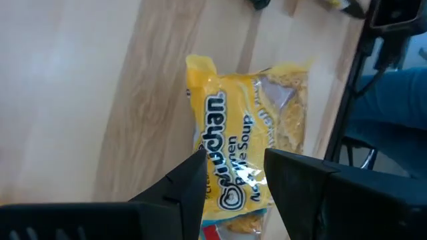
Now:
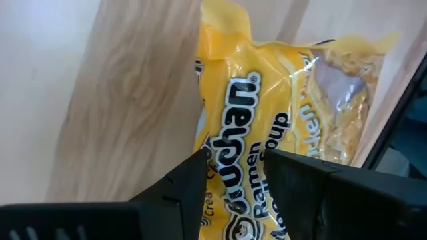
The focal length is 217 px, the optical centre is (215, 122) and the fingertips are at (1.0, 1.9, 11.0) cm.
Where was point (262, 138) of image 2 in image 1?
[237, 134]
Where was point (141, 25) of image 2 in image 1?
[148, 71]
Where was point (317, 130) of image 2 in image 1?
[271, 124]
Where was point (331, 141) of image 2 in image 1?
[280, 130]
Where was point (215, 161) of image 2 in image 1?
[205, 148]
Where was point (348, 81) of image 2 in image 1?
[286, 91]
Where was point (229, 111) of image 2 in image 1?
[209, 115]
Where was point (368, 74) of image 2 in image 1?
[298, 85]
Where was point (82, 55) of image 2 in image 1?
[114, 94]
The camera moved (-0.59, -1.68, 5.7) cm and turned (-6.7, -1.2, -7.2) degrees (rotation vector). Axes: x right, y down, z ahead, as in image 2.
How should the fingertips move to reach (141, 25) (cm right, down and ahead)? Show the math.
Same point in image 1: (148, 71)
Lens distortion: small
With the camera's turn undone = (148, 71) rotated by (6.7, 1.2, 7.2) degrees = (159, 36)
Shift in x = 159 - 141 = 18 px
Pixels from centre = 159 - 215 = -56 px
Depth = (focal length * move right - pixels from centre * move ahead) / shift = (217 * (-0.59) - (-56) * 5.7) / 18 = (-128.03 - (-319.2)) / 18 = 191.17 / 18 = 10.6 cm
Right of the camera = (x - centre x) * depth / focal length = (141 - 215) * 10.6 / 217 = -3.6 cm
Down from the camera = (y - centre y) * depth / focal length = (25 - 122) * 10.6 / 217 = -4.7 cm
From the fingertips = (right, down, depth) - fingertips = (-3.6, -4.7, 10.6) - (1.0, 1.9, 11.0) = (-4.6, -6.6, -0.4) cm
Is that point where the fingertips would close? no
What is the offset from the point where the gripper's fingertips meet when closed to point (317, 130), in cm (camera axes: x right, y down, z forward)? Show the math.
Same point in image 1: (271, 124)
Lens distortion: small
With the camera's turn undone = (271, 124) rotated by (6.7, 1.2, 7.2) degrees = (277, 106)
Shift in x = 277 - 317 = -40 px
Pixels from centre = 277 - 215 = 62 px
Depth = (focal length * move right - pixels from centre * move ahead) / shift = (217 * (-0.59) - 62 * 5.7) / (-40) = (-128.03 - 353.4) / (-40) = -481.43 / (-40) = 12.0 cm
Right of the camera = (x - centre x) * depth / focal length = (317 - 215) * 12.0 / 217 = 5.6 cm
Down from the camera = (y - centre y) * depth / focal length = (130 - 122) * 12.0 / 217 = 0.4 cm
From the fingertips = (right, down, depth) - fingertips = (5.6, 0.4, 12.0) - (1.0, 1.9, 11.0) = (4.6, -1.5, 1.0) cm
Is that point where the fingertips would close? maybe
